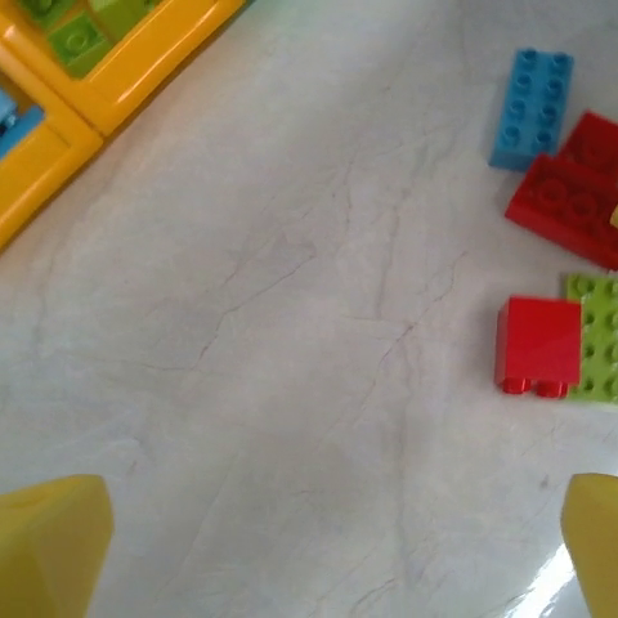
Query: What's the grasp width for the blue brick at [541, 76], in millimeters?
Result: roughly 31mm
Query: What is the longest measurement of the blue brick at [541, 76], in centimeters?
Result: roughly 6.5cm
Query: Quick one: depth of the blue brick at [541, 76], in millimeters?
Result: roughly 270mm
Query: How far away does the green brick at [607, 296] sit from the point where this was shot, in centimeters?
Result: roughly 24.7cm
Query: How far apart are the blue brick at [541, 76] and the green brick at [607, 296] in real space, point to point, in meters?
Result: roughly 0.124m
